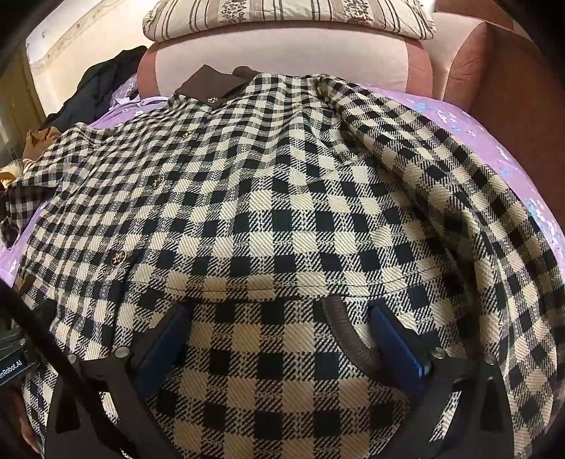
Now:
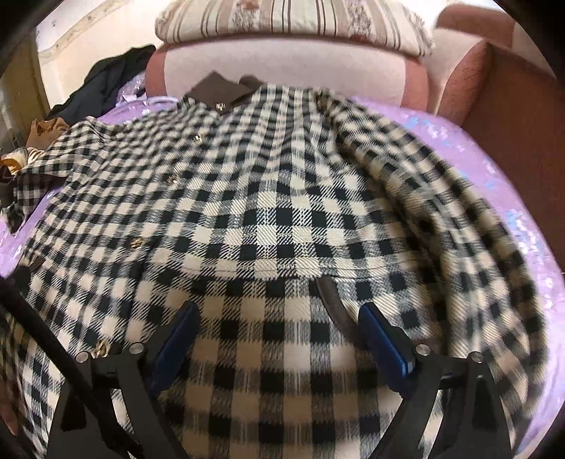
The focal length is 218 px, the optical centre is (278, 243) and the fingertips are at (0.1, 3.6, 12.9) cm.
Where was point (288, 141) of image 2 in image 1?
[285, 130]
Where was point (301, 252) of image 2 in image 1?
[304, 265]
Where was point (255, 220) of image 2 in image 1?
[247, 226]
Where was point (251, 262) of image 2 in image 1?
[243, 278]
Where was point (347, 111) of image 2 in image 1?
[350, 96]
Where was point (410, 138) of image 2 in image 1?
[422, 122]
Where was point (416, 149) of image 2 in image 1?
[430, 134]
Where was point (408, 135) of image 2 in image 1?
[420, 119]
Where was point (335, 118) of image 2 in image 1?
[337, 103]
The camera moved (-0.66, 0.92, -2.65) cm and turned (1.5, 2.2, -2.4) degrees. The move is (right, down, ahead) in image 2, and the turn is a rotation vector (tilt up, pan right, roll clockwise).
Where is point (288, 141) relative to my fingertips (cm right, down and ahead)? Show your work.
Match in image 1: (285, 130)
Lens distortion: too large to triangulate
Estimated depth ≈ 21.9 cm
Right of the camera ≈ 1.1 cm
Down from the camera ≈ -11.2 cm
From the fingertips = (right, down, depth) - fingertips = (1.1, -11.2, 21.9) - (0.1, 3.6, 12.9) = (1.0, -14.8, 9.0) cm
Between the fingers? no
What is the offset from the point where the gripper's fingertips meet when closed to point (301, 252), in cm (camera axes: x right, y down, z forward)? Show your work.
Match in image 1: (304, 265)
Lens distortion: small
Corrected for the turn = (304, 265) rotated by (-1.5, -2.2, 2.4) degrees = (295, 272)
Disparity in y = 272 - 252 = 20 px
Pixels from centre = 272 - 243 = 29 px
Depth = (focal length * move down - pixels from centre * move ahead) / disparity = (218 * 0.92 - 29 * (-2.65)) / 20 = (200.56 - (-76.85)) / 20 = 277.41 / 20 = 13.9 cm
Right of the camera = (x - centre x) * depth / focal length = (301 - 278) * 13.9 / 218 = 1.5 cm
Down from the camera = (y - centre y) * depth / focal length = (252 - 243) * 13.9 / 218 = 0.6 cm
From the fingertips = (right, down, depth) - fingertips = (1.5, 0.6, 13.9) - (0.1, 3.6, 12.9) = (1.4, -3.0, 1.0) cm
Between the fingers? no
